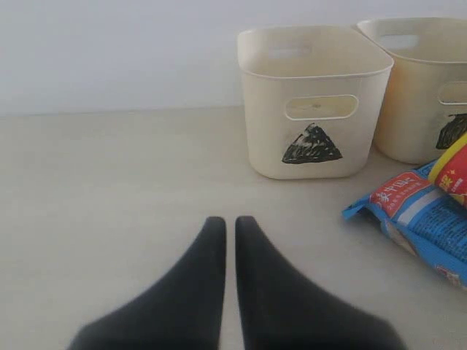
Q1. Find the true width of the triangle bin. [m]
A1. 0.156 m.

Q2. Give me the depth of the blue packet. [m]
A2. 0.315 m.

